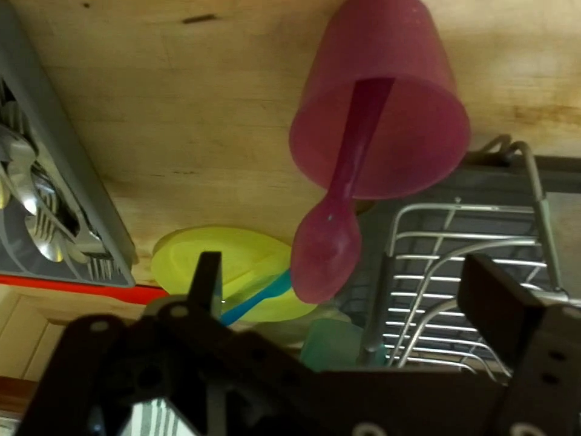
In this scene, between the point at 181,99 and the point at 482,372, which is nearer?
the point at 181,99

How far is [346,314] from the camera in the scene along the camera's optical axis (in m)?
0.490

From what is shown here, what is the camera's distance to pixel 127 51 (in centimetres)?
27.1

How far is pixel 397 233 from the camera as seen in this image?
304 mm

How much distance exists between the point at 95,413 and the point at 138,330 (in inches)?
1.26

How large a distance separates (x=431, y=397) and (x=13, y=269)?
0.493 metres

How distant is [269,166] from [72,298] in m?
0.430

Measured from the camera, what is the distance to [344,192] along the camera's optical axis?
0.209m

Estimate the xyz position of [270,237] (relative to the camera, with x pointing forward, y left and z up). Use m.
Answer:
(0.421, 0.020, -0.019)

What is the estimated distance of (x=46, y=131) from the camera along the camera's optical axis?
0.911ft

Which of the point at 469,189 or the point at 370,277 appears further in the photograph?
the point at 370,277

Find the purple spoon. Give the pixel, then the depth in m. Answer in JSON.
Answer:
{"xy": [328, 244], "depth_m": 0.204}

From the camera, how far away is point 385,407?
0.272 feet

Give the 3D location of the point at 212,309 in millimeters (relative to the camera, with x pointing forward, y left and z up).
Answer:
(126, 22, -26)

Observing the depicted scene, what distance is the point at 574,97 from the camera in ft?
0.886

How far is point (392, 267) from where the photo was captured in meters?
0.256

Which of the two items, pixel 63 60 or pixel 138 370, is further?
pixel 63 60

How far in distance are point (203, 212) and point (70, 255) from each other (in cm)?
14.1
